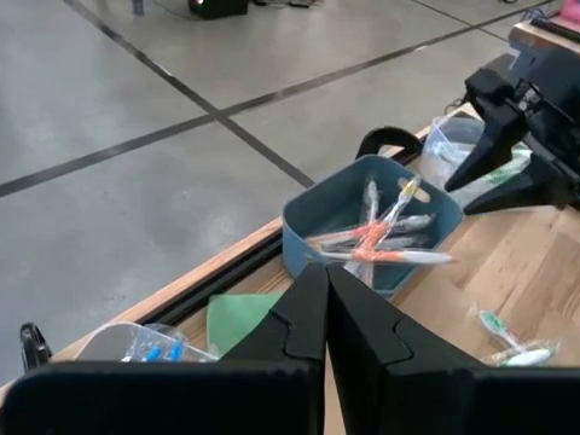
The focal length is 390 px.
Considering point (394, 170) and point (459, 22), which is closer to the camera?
point (394, 170)

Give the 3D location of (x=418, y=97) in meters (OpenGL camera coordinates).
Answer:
(0.938, 0.876, -2.854)

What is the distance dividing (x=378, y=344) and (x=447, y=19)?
5261mm

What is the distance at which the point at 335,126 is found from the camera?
2.368m

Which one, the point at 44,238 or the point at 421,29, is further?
the point at 421,29

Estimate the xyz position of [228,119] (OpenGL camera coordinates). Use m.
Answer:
(-0.346, 0.557, -2.219)

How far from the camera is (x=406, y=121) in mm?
2551

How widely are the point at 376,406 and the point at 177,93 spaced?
8.114 ft

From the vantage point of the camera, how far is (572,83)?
0.280 m

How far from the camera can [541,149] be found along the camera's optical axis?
335 mm

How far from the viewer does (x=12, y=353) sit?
44.13 inches

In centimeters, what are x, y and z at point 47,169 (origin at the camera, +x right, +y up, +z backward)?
(-105.0, 20.6, -168.3)

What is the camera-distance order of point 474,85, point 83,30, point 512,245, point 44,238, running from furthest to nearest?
point 83,30 > point 44,238 > point 512,245 > point 474,85

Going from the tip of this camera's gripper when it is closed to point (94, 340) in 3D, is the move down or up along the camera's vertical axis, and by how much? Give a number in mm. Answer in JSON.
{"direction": "down", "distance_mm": 67}

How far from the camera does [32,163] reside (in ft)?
5.541

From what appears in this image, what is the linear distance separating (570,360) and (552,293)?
0.098 metres

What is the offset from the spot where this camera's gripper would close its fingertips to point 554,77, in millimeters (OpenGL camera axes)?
(186, 124, -179)

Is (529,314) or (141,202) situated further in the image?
(141,202)

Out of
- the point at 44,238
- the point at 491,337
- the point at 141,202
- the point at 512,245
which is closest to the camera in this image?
the point at 491,337

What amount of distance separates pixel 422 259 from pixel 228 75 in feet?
8.014

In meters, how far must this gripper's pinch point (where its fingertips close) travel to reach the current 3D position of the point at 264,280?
0.335

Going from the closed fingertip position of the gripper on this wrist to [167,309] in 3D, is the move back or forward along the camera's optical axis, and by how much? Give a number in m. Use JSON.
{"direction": "forward", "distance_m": 0.266}

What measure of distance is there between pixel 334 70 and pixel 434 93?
0.775 metres

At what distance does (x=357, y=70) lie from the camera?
3.000 metres

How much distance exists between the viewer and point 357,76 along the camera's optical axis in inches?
114.48

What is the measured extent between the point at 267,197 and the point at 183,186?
0.383 meters

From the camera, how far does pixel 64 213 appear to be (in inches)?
60.16
